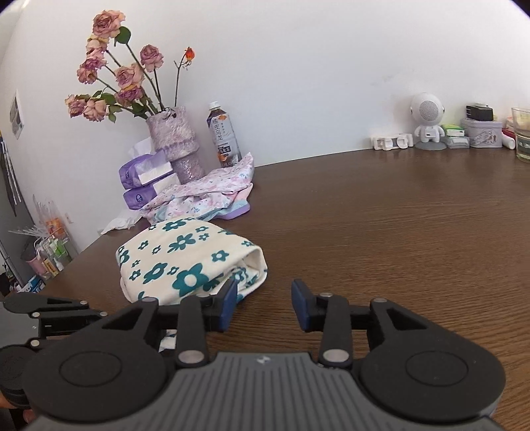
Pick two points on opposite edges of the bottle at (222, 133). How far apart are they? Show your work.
Real span ~ 5.9 cm
Endpoints: (212, 137), (233, 130)
Apparent span = sqrt((233 - 212)**2 + (137 - 130)**2) = 22 px
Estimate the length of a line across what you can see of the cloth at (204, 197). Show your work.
Real span ~ 24.3 cm
Endpoints: (149, 221), (252, 177)
Apparent span = sqrt((252 - 149)**2 + (221 - 177)**2) = 112 px
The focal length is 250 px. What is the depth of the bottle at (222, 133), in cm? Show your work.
Depth = focal length * real span / apparent span = 250 * 5.9 / 22 = 67.0 cm
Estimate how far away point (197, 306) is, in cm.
8.4
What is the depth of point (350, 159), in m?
0.533
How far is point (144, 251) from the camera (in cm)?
25.7
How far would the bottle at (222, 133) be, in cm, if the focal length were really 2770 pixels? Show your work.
Depth = focal length * real span / apparent span = 2770 * 5.9 / 22 = 742.9 cm
